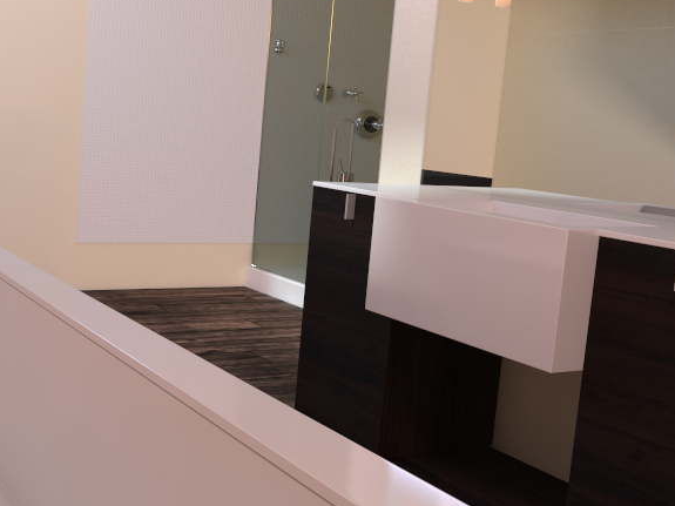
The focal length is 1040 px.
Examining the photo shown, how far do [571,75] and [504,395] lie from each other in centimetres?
83

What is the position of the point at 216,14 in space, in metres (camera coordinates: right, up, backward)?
(-0.68, 1.33, -5.78)

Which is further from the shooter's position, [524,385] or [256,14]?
[256,14]

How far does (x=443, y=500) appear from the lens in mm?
1023

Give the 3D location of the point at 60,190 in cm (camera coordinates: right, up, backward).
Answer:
(-147, 33, -547)

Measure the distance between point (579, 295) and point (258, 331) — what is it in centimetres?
310

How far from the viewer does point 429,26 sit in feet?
9.77

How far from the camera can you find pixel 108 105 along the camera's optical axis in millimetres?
5530

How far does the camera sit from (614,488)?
6.25ft

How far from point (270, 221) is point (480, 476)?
3.60 meters

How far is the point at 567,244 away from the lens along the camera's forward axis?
6.17 ft

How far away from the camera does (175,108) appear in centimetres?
573

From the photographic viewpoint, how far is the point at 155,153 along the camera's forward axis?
5.71 meters

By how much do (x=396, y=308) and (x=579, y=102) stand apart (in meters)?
0.66

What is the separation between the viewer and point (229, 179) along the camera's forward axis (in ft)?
19.6

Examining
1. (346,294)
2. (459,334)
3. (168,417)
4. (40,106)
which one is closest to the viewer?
(168,417)

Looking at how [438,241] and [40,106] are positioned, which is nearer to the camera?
[438,241]

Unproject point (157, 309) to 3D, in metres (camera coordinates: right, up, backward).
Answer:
(-0.91, -0.29, -5.26)

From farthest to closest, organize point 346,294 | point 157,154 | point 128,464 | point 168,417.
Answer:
point 157,154, point 346,294, point 128,464, point 168,417

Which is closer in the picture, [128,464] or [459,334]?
[128,464]

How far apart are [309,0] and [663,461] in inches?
166

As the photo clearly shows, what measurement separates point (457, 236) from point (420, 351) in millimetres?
491

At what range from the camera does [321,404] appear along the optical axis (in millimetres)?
2760
